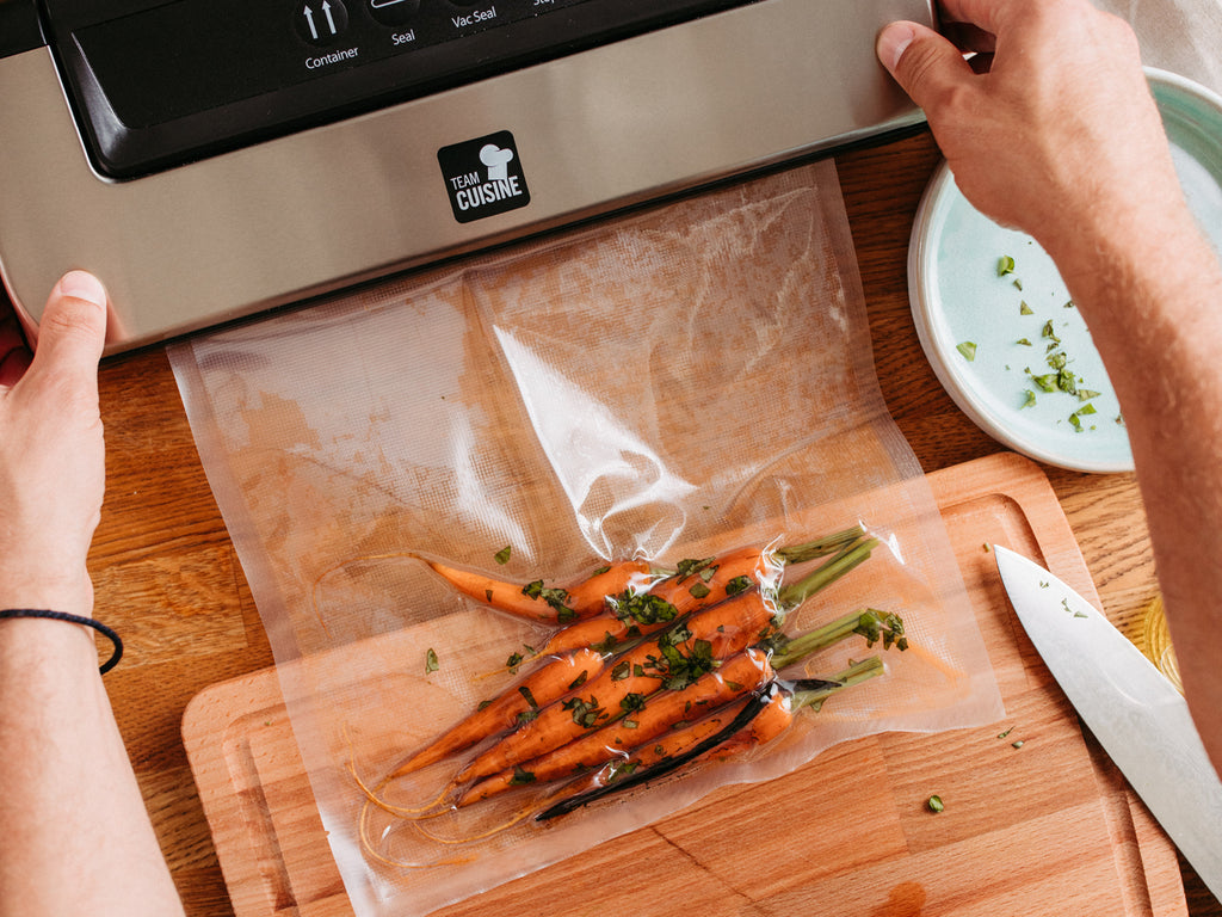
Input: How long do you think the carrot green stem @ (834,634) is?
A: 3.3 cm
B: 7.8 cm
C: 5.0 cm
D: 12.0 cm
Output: C
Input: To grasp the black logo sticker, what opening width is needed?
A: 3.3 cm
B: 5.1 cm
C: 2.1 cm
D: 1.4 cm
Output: A
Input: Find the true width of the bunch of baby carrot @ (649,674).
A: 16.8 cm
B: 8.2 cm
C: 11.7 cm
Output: B
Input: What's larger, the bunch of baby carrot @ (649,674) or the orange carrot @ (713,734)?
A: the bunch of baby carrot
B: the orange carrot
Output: A
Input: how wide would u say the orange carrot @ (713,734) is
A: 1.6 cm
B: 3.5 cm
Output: A
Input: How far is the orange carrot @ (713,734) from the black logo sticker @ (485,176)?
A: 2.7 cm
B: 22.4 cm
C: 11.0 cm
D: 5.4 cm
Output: B
